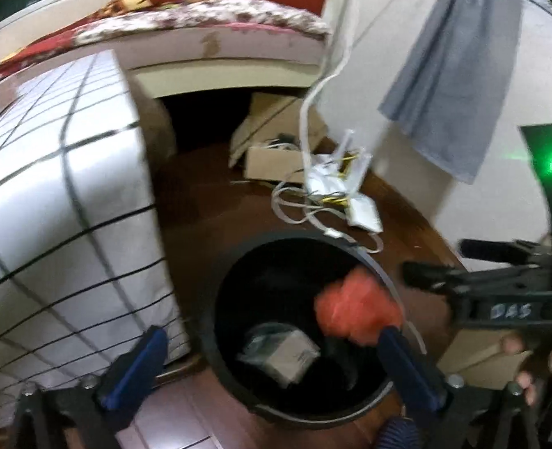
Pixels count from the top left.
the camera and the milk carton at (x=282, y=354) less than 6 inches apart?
No
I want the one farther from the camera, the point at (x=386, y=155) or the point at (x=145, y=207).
Of the point at (x=386, y=155) and the point at (x=145, y=207), the one sitting further away is the point at (x=386, y=155).
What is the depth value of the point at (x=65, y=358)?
The point at (x=65, y=358) sits 4.7 inches from the camera.
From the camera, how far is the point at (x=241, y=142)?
The estimated depth of the point at (x=241, y=142) from the camera is 32.8 inches.
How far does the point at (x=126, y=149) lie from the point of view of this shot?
The point at (x=126, y=149) sits 3.2 inches from the camera.
